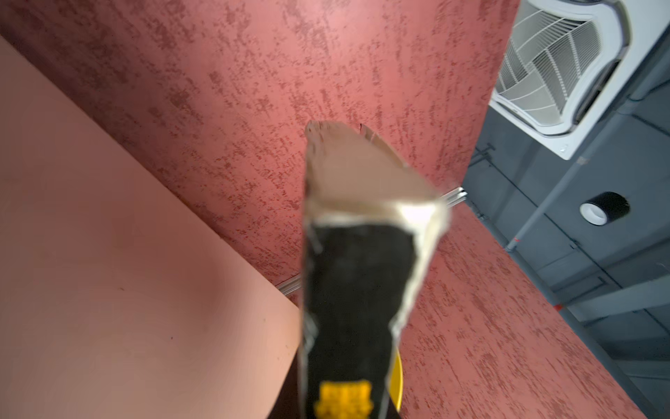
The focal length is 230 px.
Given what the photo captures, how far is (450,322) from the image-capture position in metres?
0.663

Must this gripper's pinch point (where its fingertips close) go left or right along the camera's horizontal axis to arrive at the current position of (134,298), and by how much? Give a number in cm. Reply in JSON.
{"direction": "left", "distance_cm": 13.4}

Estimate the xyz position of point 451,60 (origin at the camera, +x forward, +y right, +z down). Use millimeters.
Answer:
(395, 200, -231)

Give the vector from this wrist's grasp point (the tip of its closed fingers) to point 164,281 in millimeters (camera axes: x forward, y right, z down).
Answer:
(93, -132, 4)

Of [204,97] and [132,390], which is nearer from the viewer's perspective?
[132,390]

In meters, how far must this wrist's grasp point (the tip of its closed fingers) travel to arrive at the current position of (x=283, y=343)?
0.259

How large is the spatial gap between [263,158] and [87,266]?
0.287m

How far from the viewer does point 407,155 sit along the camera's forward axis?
0.541 metres

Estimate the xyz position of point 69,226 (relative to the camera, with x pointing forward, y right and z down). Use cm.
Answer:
(14.3, -16.0, 1.0)

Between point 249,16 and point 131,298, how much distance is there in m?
0.278

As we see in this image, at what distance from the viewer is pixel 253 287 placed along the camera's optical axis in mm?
306

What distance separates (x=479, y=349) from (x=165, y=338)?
723 millimetres

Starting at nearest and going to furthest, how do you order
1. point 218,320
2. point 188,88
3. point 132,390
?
point 132,390 → point 218,320 → point 188,88

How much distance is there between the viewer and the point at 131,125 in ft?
0.977

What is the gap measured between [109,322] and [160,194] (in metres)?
0.116

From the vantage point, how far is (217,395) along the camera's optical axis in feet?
0.616

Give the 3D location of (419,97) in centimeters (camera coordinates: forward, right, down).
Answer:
(42.7, 15.9, -18.8)

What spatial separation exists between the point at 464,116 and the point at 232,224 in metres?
0.547

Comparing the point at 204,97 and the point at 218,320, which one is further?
the point at 204,97

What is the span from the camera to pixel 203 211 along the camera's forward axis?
44.7 cm

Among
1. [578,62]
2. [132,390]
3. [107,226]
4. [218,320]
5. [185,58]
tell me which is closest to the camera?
[132,390]

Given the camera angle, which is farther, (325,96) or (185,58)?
(325,96)

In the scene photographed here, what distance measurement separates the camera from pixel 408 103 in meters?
0.429

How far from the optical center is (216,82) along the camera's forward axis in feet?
0.971

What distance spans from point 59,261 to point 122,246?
1.46 inches

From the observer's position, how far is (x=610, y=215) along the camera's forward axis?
4.851 ft

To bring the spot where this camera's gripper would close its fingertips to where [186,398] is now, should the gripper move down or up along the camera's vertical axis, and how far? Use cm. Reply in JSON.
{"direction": "down", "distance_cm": 7.3}
